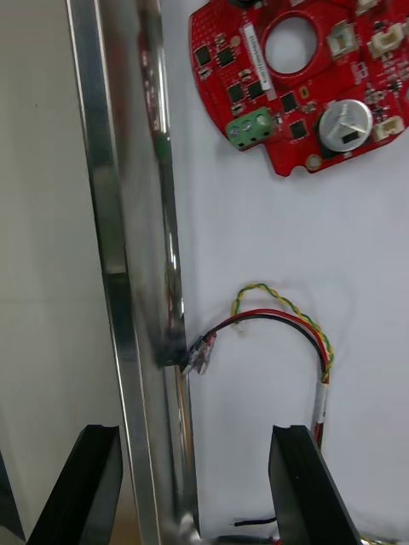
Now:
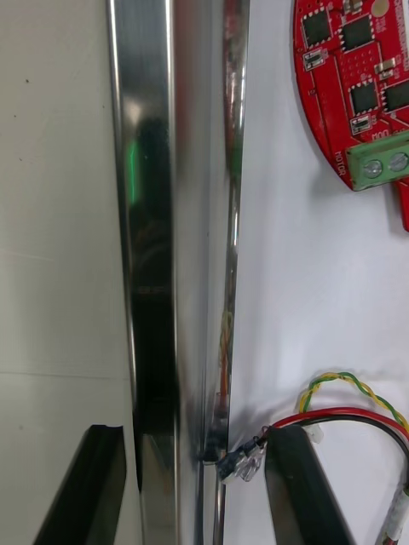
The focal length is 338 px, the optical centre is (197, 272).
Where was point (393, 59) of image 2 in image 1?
[247, 69]
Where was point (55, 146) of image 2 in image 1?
[58, 138]
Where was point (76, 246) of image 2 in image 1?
[73, 203]
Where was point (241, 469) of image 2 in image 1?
[194, 362]
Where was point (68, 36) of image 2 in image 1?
[63, 72]
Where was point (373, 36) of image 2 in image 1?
[234, 57]
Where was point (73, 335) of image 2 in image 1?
[75, 266]
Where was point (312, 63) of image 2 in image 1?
[203, 75]
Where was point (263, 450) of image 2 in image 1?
[210, 348]
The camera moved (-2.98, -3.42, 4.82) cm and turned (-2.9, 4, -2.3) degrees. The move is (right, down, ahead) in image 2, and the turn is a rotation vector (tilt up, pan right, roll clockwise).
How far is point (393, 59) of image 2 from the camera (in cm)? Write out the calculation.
Same point in image 1: (247, 69)
Lens distortion: small
Without the rotation = (247, 69) rotated by (2.9, -4, 2.3) degrees = (233, 49)
Disparity in x = 233 - 393 = -160 px
Pixels from centre = 233 - 197 = 36 px
Depth = (focal length * move right - pixels from centre * move ahead) / disparity = (338 * (-2.98) - 36 * 4.82) / (-160) = (-1007.24 - 173.52) / (-160) = -1180.76 / (-160) = 7.4 cm
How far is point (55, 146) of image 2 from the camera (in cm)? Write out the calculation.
Same point in image 1: (58, 138)
Lens distortion: small
Without the rotation = (58, 138) rotated by (2.9, -4, 2.3) degrees = (32, 107)
Disparity in y = 107 - 146 = -39 px
Pixels from centre = 107 - 272 = -165 px
Depth = (focal length * move down - pixels from centre * move ahead) / disparity = (338 * (-3.42) - (-165) * 4.82) / (-39) = (-1155.96 - (-795.3)) / (-39) = -360.66 / (-39) = 9.2 cm
